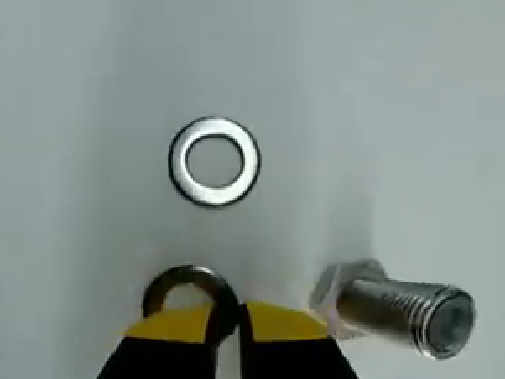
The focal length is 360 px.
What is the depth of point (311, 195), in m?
0.139
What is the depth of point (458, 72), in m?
0.161
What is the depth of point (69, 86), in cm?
15.0
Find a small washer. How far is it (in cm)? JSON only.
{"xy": [213, 126], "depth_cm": 14.6}
